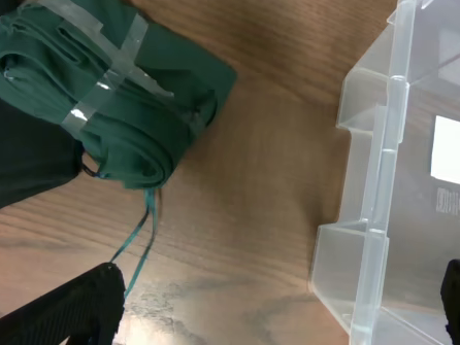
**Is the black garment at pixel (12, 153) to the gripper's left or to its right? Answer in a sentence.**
In the photo, the black garment at pixel (12, 153) is found to the left of the gripper.

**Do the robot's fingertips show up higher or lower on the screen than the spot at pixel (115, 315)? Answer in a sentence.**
In the camera image, the robot's fingertips appear higher than the spot at pixel (115, 315).

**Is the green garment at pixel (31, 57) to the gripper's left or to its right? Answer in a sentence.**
In the photo, the green garment at pixel (31, 57) is found to the left of the gripper.

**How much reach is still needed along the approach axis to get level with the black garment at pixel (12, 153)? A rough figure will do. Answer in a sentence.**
Projected onto the approach axis, the distance from the fingertips to the black garment at pixel (12, 153) comes to 6 in.

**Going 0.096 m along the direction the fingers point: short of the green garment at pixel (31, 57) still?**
Yep

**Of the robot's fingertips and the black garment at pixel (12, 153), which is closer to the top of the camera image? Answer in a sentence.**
The black garment at pixel (12, 153) is closer to the top edge than the robot's fingertips.

